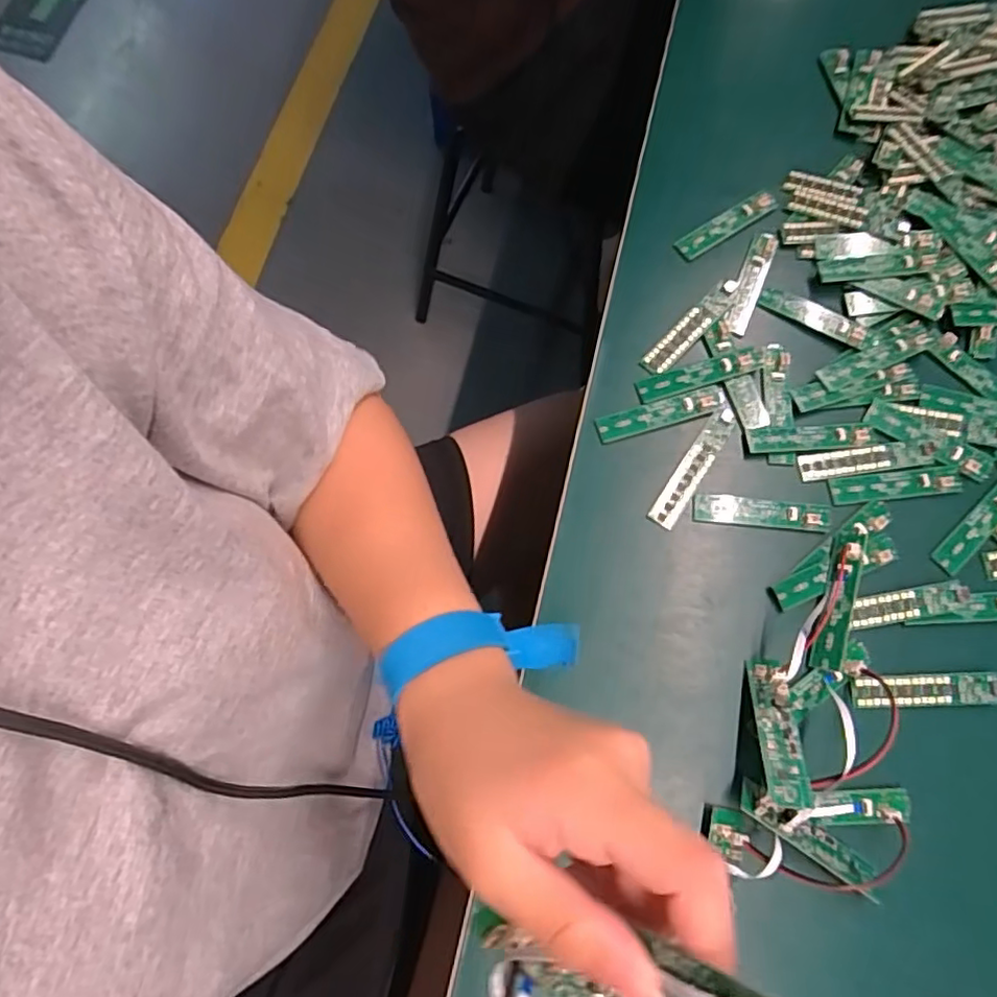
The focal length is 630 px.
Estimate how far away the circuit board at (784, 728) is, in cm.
33.8
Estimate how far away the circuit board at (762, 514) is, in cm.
39.0
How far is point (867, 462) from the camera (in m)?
0.399
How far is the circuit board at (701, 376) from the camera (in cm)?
41.2
